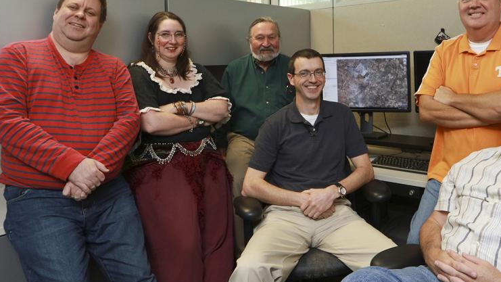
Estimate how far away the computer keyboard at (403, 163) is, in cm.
231.1
